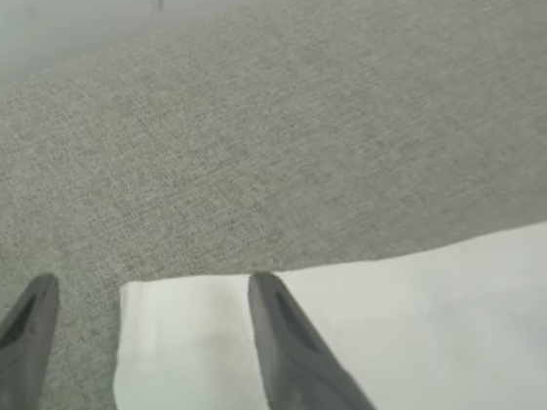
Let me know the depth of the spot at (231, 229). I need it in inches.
5.4 inches
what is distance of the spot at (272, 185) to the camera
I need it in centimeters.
15.0 centimeters
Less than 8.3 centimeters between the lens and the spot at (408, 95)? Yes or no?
no
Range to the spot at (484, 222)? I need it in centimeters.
15.6 centimeters
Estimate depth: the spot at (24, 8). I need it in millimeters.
280 millimeters
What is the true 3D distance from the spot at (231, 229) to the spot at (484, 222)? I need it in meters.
0.074 meters
